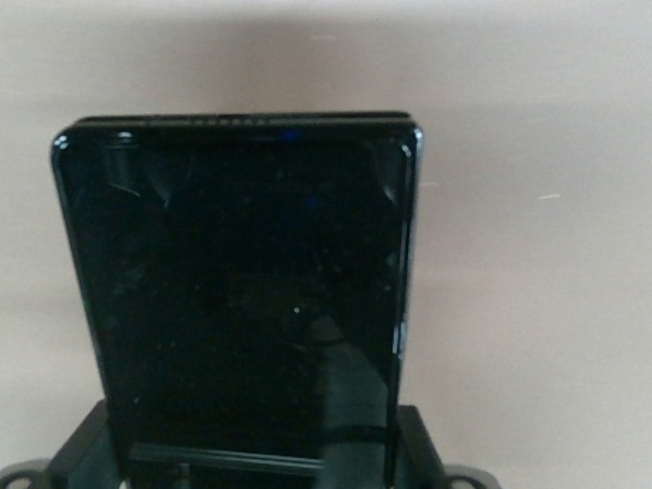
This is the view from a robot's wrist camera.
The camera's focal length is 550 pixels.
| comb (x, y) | Not found |
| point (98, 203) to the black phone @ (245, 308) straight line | 37 millimeters |
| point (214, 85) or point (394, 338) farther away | Point (214, 85) |
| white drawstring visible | No |
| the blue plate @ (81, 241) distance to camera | Blue plate not visible |
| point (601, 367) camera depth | 227 millimeters |
